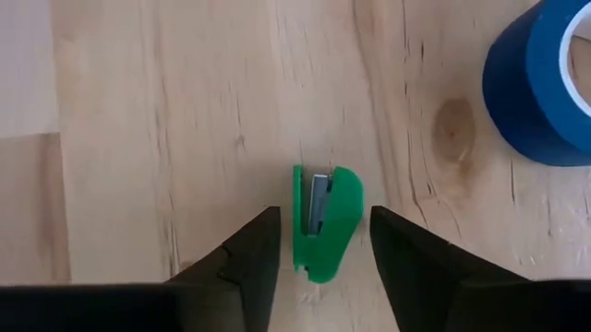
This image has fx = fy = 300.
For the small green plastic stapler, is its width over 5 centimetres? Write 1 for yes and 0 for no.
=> 0
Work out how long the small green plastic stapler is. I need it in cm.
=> Approx. 3.8 centimetres.
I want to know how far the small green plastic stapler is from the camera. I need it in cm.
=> Approx. 10.5 centimetres.
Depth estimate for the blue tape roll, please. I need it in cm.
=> Approx. 9.1 centimetres.
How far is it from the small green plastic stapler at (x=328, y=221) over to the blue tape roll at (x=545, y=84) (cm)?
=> Approx. 8.0 centimetres.
